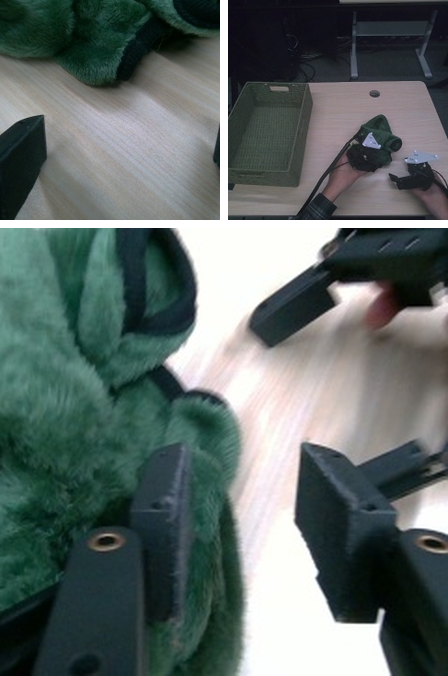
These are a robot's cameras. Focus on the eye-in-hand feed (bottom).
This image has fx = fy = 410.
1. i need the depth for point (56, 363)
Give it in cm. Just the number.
11.8
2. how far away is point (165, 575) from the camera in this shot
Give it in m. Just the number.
0.076
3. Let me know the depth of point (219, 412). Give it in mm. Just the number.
153
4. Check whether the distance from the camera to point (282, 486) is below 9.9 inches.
yes
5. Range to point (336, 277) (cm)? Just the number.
18.6
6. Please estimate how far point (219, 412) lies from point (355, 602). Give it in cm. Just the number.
9.1
